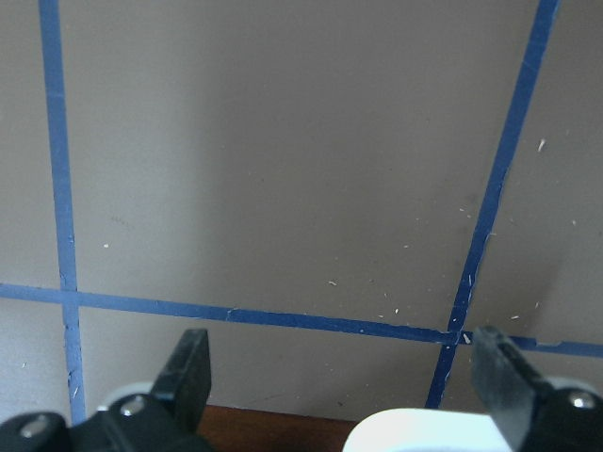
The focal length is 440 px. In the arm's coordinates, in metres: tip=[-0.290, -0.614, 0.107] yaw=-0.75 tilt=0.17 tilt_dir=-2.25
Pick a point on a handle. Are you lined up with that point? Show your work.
Handle: at (425, 434)
Spot straight below the gripper: (330, 228)
Gap right in the image ≈ 0.024 m
Gap up in the image ≈ -0.014 m
Image right, in the arm's axes = (cos(yaw), sin(yaw)) = (cos(-0.75), sin(-0.75)) = (0.732, -0.682)
Image up, in the arm's axes = (-sin(yaw), cos(yaw)) = (0.682, 0.732)
Move = gap right · image right + gap up · image up = 0.024 · (0.732, -0.682) + (-0.014) · (0.682, 0.732) = (0.008, -0.027) m
New position = tip + move = (-0.290, -0.614) + (0.008, -0.027) = (-0.282, -0.641) m
Distance to move = √(0.008² + (-0.027)²) = 0.028 m
Lined up (within 0.02 m)? 0.028 ≥ 0.02, so no
